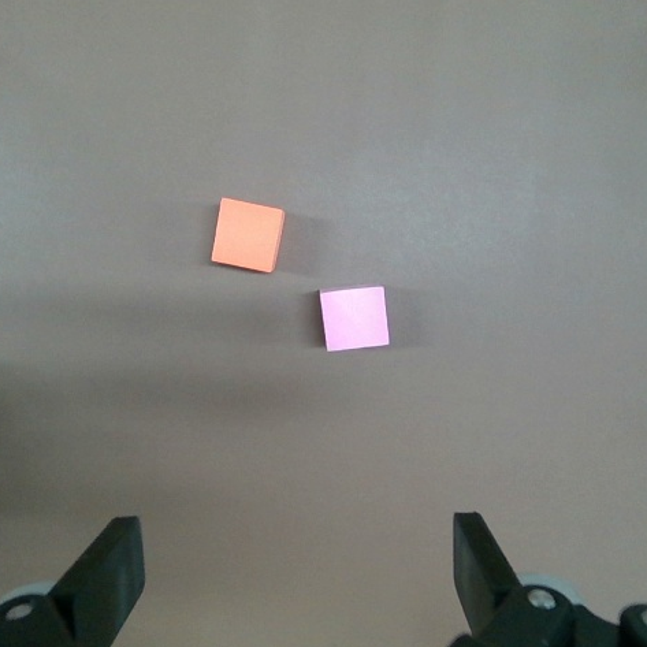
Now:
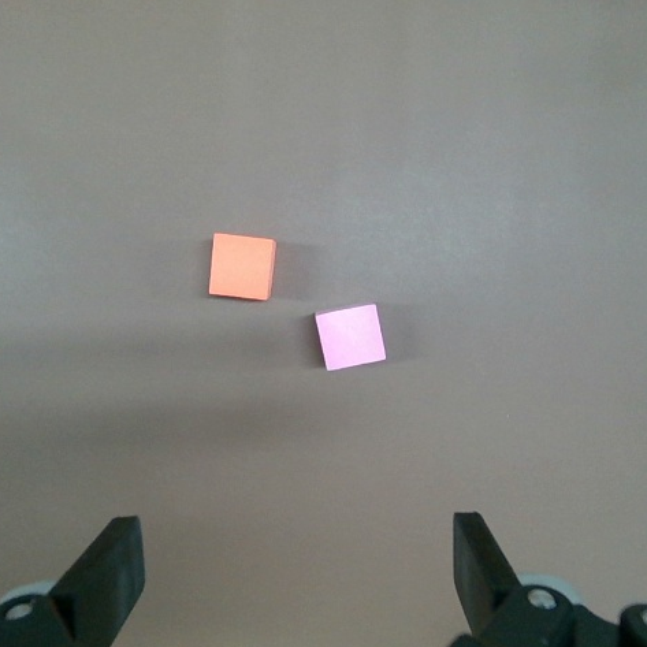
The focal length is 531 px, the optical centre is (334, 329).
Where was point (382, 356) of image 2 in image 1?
[385, 341]
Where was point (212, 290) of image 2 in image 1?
[215, 258]
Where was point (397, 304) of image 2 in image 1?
[405, 288]
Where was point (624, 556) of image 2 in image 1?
[611, 563]
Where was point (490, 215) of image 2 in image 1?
[510, 204]
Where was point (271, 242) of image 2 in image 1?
[280, 213]
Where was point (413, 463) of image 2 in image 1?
[407, 452]
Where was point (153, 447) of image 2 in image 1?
[142, 415]
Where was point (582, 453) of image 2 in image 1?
[579, 456]
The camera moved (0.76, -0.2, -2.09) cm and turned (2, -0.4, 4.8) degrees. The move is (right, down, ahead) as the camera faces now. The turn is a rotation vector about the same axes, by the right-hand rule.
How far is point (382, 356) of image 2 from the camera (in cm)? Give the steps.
In image 1: (385, 341)
Lens distortion: small
Without the rotation = (385, 341) rotated by (-2, 0.4, -4.8) degrees = (390, 355)
Shift in x = 390 - 382 = 8 px, too small to triangulate
Depth ≈ 54.4 cm
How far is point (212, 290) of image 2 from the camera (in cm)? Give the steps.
In image 1: (215, 258)
Lens distortion: small
Without the rotation = (215, 258) rotated by (-2, 0.4, -4.8) degrees = (215, 287)
Shift in x = 215 - 212 = 3 px, too small to triangulate
Depth ≈ 53.6 cm
